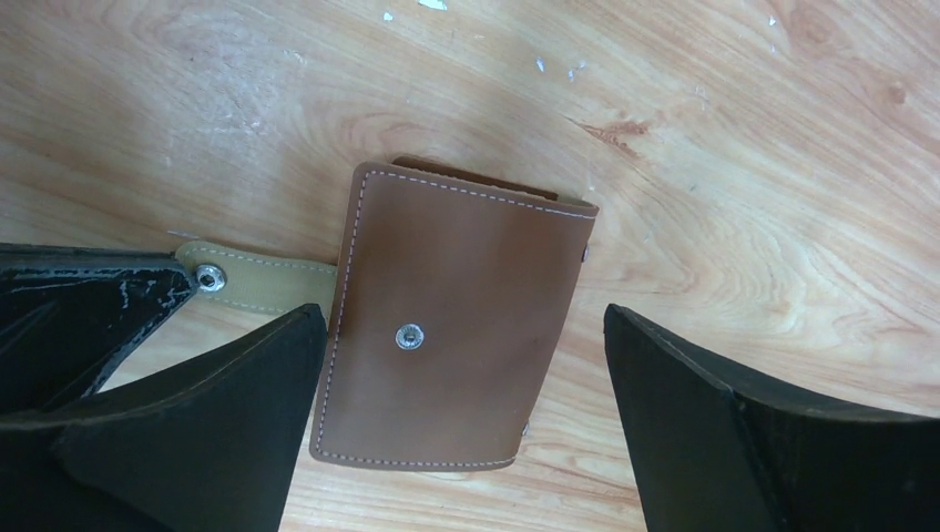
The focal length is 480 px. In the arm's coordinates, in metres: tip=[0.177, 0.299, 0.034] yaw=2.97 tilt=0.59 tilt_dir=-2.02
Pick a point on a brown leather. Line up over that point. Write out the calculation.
Brown leather: at (461, 254)
Where the gripper would land: (445, 318)
Gap right in the picture ≈ 0.006 m
Gap up in the picture ≈ 0.020 m
Picture right, in the arm's axes = (cos(yaw), sin(yaw)) = (cos(2.97), sin(2.97)) = (-0.985, 0.171)
Picture up, in the arm's axes = (-sin(yaw), cos(yaw)) = (-0.171, -0.985)
Move = gap right × picture right + gap up × picture up = 0.006 × (-0.985, 0.171) + 0.020 × (-0.171, -0.985) = (-0.009, -0.019) m
New position = tip + move = (0.177, 0.299) + (-0.009, -0.019) = (0.168, 0.280) m
Length of the move = √((-0.009)² + (-0.019)²) = 0.021 m
Already lined up (within 0.02 m)? 0.021 ≥ 0.02, so no
